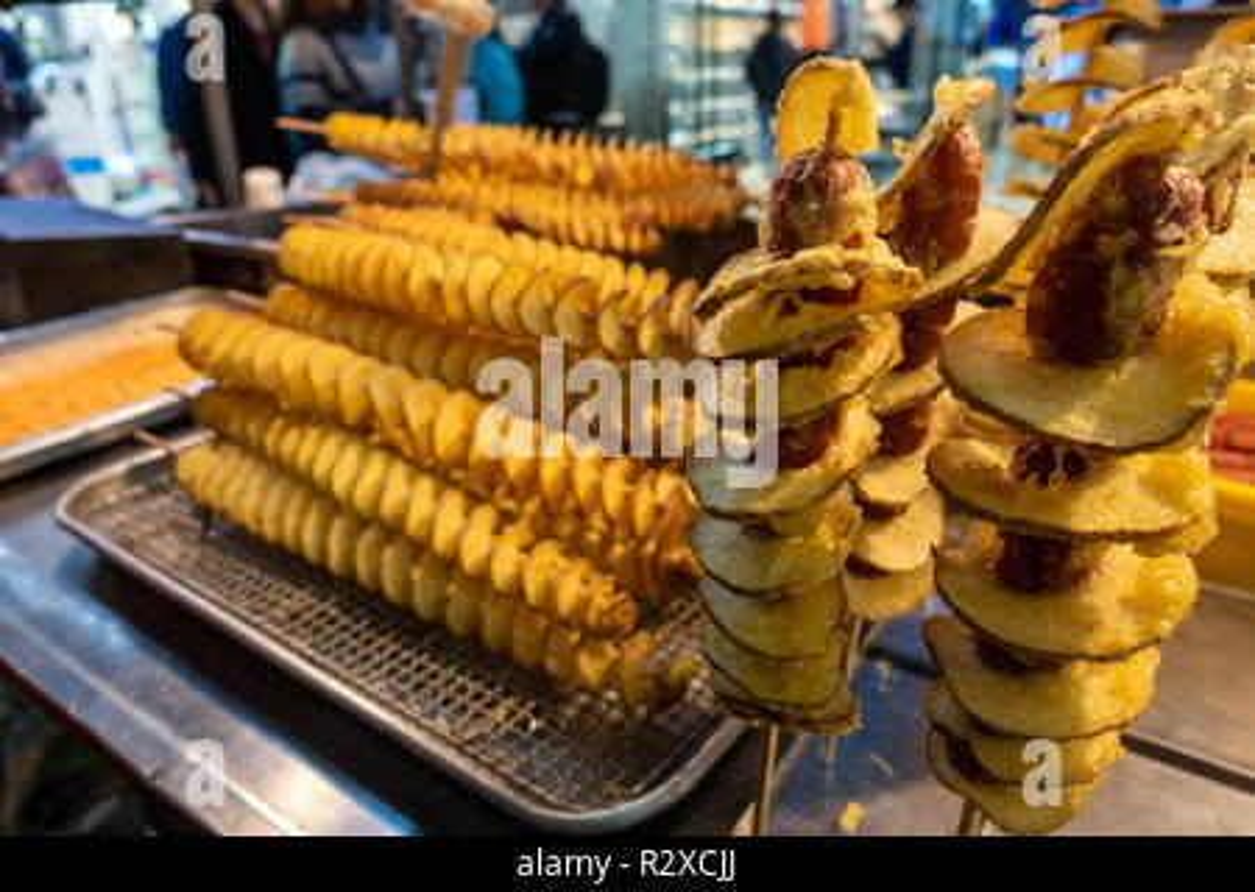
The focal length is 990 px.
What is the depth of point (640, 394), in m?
0.543
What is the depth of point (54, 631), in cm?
61.0
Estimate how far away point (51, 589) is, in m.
0.653
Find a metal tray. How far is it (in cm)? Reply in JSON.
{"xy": [408, 664], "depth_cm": 58.4}
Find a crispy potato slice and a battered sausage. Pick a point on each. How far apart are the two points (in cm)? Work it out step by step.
Crispy potato slice: pixel (1100, 391), depth: about 25.6 cm
Battered sausage: pixel (1114, 263), depth: about 24.6 cm
Offset in the image plane: about 3.1 cm
Depth offset = 25.6 - 24.6 = 1.0 cm
Distance = sqrt(offset in the image plane^2 + depth offset^2) = sqrt(3.1^2 + 1.0^2) = 3.3 cm
